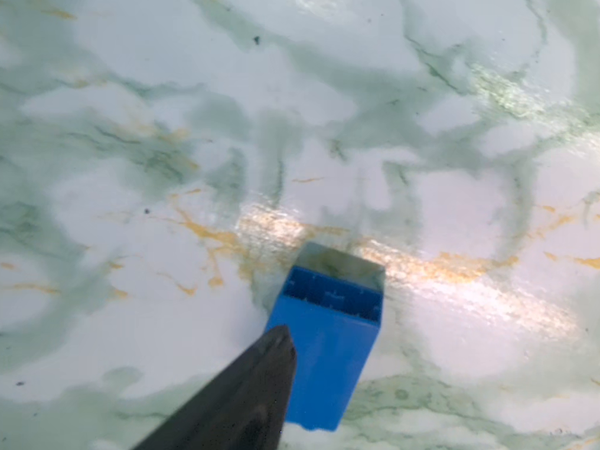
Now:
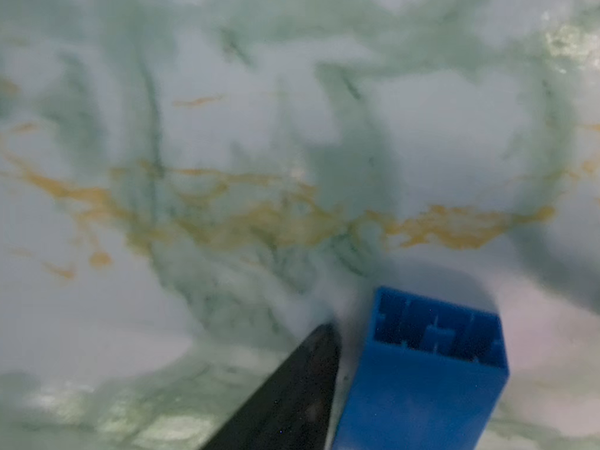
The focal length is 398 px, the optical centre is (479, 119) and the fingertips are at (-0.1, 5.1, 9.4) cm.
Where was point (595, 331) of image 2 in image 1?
[541, 346]
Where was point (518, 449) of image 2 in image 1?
[483, 443]
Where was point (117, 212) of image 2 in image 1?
[237, 249]
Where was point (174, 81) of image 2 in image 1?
[296, 167]
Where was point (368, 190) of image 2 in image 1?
[402, 241]
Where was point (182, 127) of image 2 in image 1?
[294, 195]
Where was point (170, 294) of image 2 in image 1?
[257, 309]
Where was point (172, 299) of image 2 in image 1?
[257, 312]
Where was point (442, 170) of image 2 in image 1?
[450, 230]
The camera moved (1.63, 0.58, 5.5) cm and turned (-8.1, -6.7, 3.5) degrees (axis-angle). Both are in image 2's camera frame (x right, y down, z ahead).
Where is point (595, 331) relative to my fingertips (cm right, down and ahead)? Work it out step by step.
Same point in image 1: (541, 346)
Lens distortion: small, but non-square pixels can throw off triangulation
Depth ≈ 10.5 cm
Right of the camera ≈ 3.1 cm
Down from the camera ≈ 5.2 cm
From the fingertips = (right, down, depth) - fingertips = (3.1, 5.2, 10.5) - (-0.1, 5.1, 9.4) = (3.2, 0.1, 1.1) cm
Would closing now pinch that exact spot? maybe
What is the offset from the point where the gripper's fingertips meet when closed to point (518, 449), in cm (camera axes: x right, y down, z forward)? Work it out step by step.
Same point in image 1: (483, 443)
Lens distortion: small
With the camera's turn undone = (483, 443) rotated by (8.1, 6.7, -3.5) degrees = (544, 359)
Parallax in y = 359 - 449 = -90 px
Pixels from centre = 359 - 119 = 240 px
Depth = (focal length × move down - pixels from centre × move ahead) / parallax = (398 × 0.58 - 240 × 5.5) / (-90) = (230.84 - 1320) / (-90) = -1089.16 / (-90) = 12.1 cm
Right of the camera ≈ 1.2 cm
Down from the camera ≈ 9.4 cm
From the fingertips = (right, down, depth) - fingertips = (1.2, 9.4, 12.1) - (-0.1, 5.1, 9.4) = (1.3, 4.3, 2.7) cm
Would closing now pinch that exact spot? no
